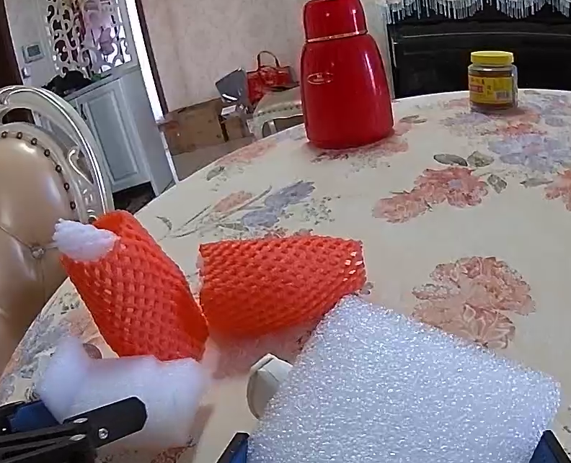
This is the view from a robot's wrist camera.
What is the depth value of the white foam block located at (402, 443) in inches?
3.7
Distance of the red flask located at (344, 68) from the lens in inches?
24.4
So how far is the white foam block located at (402, 443) from the spot at (344, 233) in inches?
13.7
How far does the camera sit from the spot at (296, 366) in inches?
4.7
